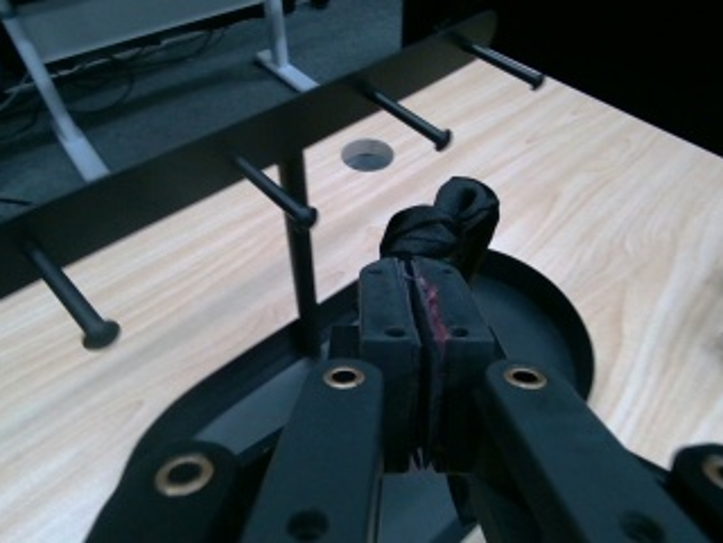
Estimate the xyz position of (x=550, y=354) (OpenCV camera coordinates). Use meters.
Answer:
(0.126, 0.055, 0.327)

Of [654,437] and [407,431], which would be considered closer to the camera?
[407,431]

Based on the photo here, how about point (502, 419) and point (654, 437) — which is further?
point (654, 437)

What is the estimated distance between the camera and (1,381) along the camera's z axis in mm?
312

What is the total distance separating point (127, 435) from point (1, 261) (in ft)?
0.643

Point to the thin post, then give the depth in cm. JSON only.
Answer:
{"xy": [301, 254], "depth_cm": 23.9}

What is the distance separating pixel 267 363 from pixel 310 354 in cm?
2.8

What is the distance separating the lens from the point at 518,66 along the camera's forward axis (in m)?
0.218

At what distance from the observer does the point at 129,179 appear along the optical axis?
143 millimetres

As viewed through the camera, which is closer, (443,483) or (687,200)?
(443,483)

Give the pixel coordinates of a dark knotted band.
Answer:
[443,222]

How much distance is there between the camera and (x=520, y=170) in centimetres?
45.1

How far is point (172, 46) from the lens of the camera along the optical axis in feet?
6.219

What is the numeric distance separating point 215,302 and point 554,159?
13.05 inches

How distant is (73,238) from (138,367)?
0.203 meters

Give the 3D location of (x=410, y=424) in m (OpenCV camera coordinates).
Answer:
(0.008, 0.026, 0.083)

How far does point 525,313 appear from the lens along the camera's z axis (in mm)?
348

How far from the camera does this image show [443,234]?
0.152 m

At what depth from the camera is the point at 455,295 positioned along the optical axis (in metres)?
0.097

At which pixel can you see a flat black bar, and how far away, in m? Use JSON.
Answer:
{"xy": [172, 173], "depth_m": 0.152}
